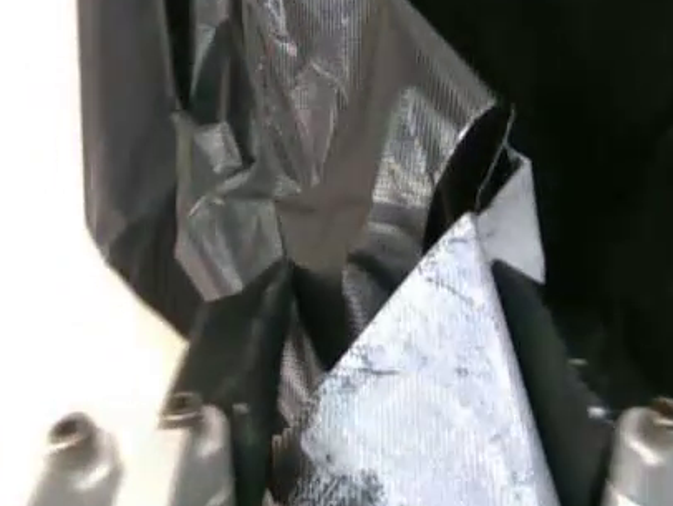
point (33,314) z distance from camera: 23 cm
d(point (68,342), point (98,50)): 10 cm
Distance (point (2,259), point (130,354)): 6 cm
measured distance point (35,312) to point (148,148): 9 cm
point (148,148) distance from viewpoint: 18 cm
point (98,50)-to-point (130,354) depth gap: 6 cm
